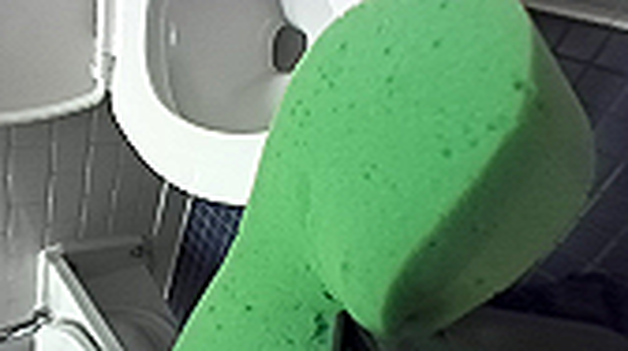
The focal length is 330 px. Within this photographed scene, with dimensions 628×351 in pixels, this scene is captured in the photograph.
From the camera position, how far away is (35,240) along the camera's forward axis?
2.812 ft

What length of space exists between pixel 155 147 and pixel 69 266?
0.649 metres

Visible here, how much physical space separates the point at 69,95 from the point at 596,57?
2.575ft

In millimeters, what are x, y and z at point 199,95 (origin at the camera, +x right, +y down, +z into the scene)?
(-161, -128, 501)

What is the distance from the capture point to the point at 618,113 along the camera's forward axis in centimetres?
47.1

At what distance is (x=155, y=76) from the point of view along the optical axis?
466 millimetres

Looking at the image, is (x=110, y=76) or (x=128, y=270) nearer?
(x=110, y=76)

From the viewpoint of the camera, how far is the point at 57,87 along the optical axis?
0.471 meters

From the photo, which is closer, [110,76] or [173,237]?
[110,76]

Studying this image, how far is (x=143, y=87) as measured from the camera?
18.25 inches

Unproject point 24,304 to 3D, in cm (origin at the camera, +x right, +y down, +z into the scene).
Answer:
(-80.1, 36.0, 92.3)

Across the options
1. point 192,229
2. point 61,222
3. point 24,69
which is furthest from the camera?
point 192,229

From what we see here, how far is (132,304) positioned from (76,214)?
12.42 inches

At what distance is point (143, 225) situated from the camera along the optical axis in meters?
1.094

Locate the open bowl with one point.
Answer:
[192,162]

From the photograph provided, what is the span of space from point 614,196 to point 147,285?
3.853ft

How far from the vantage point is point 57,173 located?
2.665 ft

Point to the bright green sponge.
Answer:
(413,169)

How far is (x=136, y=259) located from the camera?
1090 mm
